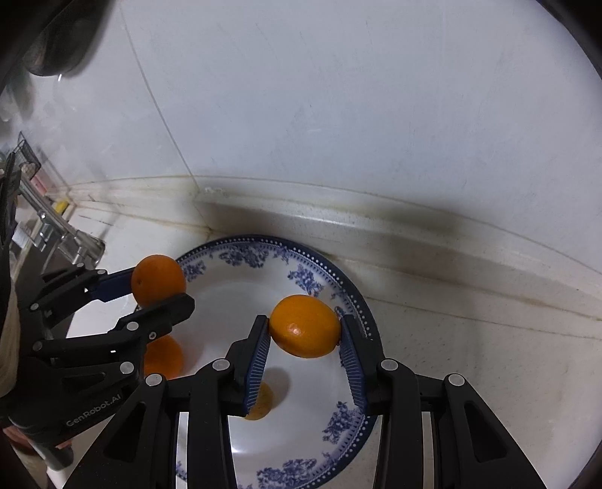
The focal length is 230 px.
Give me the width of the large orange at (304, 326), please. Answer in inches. About 1.4 inches.
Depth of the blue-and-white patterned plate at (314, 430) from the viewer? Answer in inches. About 4.7 inches.
